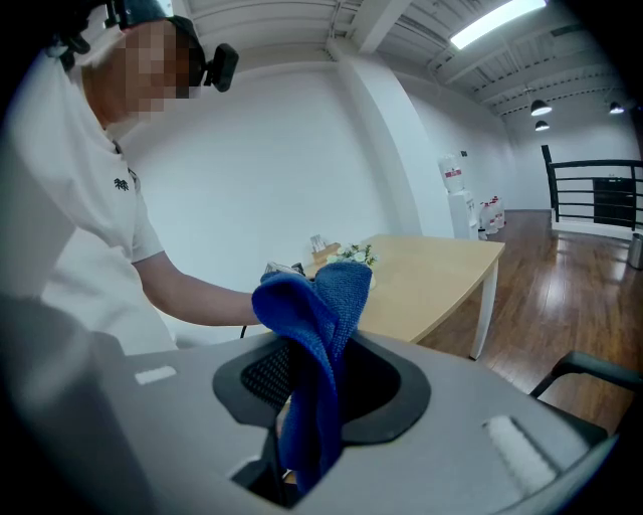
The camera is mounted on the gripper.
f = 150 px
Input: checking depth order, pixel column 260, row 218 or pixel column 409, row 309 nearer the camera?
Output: Pixel column 409, row 309
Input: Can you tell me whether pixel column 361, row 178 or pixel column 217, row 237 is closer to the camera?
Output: Pixel column 217, row 237
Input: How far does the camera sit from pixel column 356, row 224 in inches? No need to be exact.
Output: 50 in
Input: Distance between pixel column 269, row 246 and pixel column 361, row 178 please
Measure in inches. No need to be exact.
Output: 38 in
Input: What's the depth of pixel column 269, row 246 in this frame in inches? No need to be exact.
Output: 44 in
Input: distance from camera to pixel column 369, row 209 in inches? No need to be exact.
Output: 51 in
